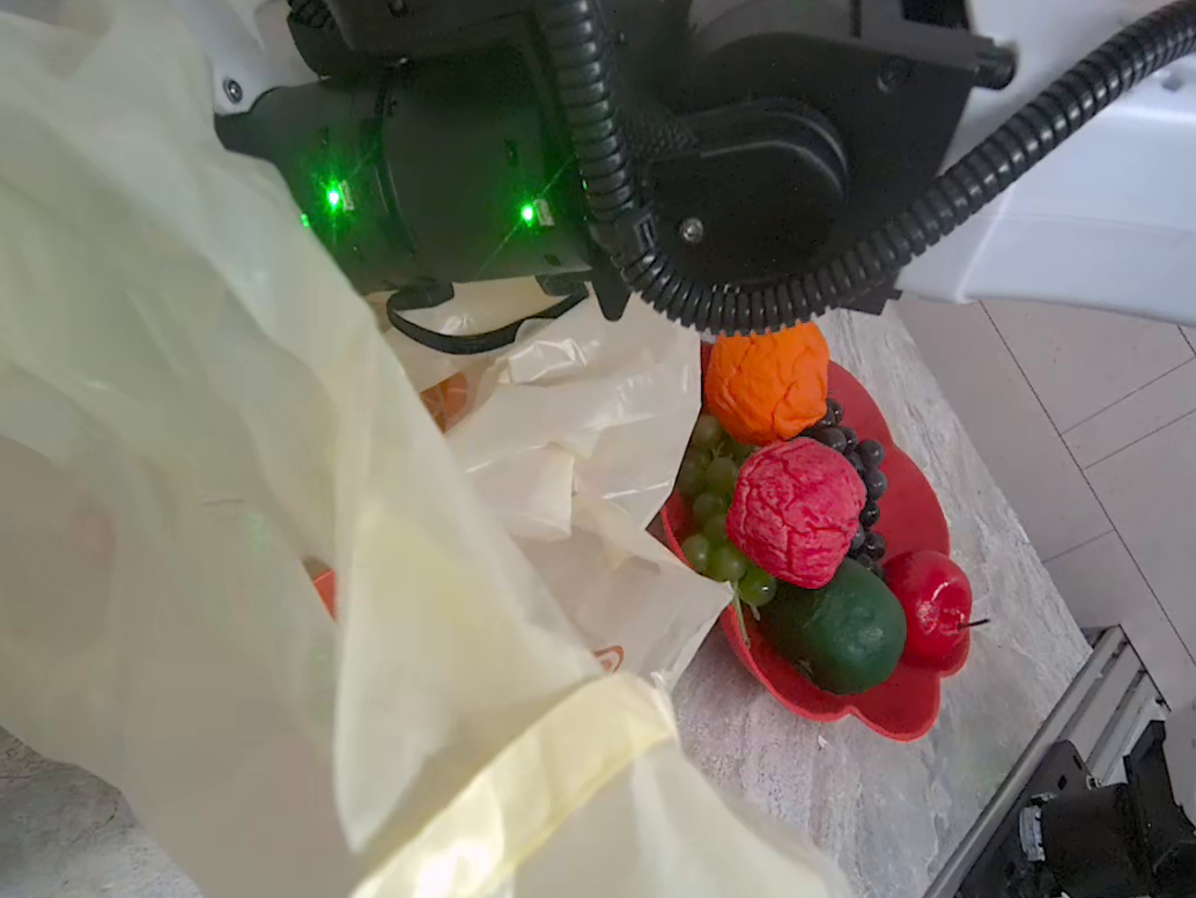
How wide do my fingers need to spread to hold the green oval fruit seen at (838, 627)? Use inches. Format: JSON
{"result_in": 2.6}
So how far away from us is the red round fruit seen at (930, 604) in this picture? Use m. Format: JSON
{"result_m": 0.456}
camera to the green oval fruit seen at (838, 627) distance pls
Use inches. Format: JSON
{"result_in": 15.8}
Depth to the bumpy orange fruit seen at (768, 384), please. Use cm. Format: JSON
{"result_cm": 41.9}
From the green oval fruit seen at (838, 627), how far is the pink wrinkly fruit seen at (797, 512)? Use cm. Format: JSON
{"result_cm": 6.4}
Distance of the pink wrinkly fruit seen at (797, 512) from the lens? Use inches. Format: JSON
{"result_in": 15.0}
